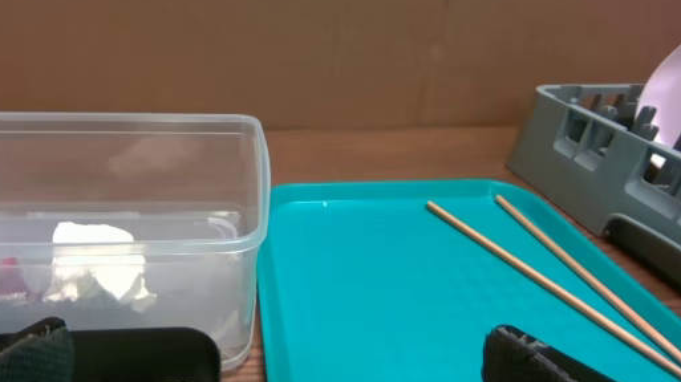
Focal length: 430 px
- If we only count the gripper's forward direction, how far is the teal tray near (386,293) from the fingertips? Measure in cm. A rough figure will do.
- The teal tray near (386,293): 20cm.
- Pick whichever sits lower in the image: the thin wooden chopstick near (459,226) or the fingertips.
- In the image, the fingertips appear lower than the thin wooden chopstick near (459,226).
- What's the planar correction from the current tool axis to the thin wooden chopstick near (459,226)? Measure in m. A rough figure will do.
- Move the gripper 0.17m right and 0.14m down.
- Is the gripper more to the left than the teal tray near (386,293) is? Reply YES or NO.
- YES
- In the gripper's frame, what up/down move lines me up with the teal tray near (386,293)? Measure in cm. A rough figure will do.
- You'd move 15cm down.
